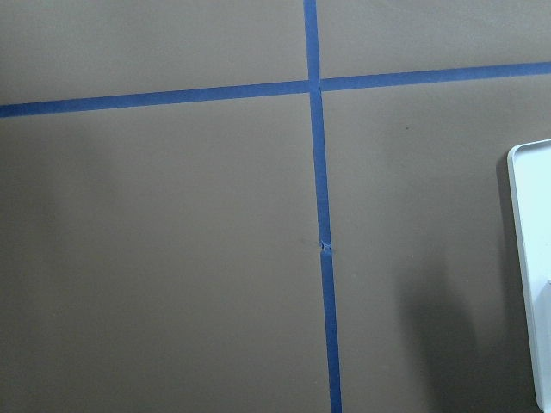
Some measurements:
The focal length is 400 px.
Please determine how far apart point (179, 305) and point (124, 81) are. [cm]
18.9 cm

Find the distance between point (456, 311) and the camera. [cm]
34.1 cm

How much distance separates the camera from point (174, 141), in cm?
32.4 cm

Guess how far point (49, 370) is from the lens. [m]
0.341 m

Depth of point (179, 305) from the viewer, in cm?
33.7 cm

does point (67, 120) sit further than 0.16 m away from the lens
Yep

